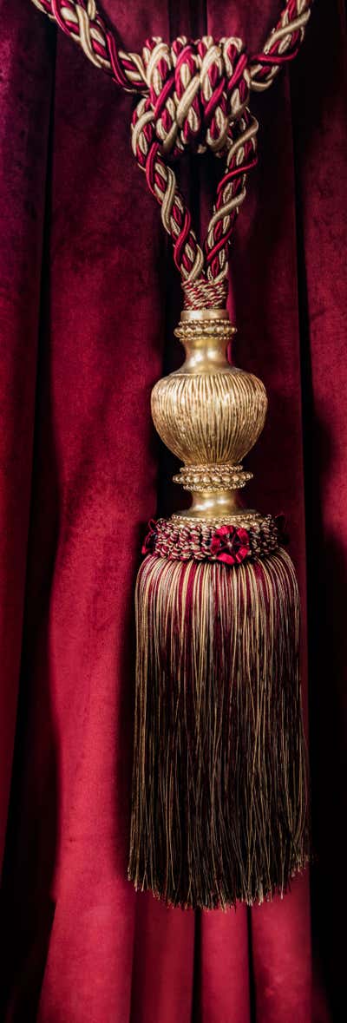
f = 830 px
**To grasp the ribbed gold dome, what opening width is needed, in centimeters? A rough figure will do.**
6

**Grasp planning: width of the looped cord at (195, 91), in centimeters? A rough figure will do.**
5

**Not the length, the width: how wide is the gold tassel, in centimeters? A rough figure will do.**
8

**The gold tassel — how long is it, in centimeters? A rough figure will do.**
29

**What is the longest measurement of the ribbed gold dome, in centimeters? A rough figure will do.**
8

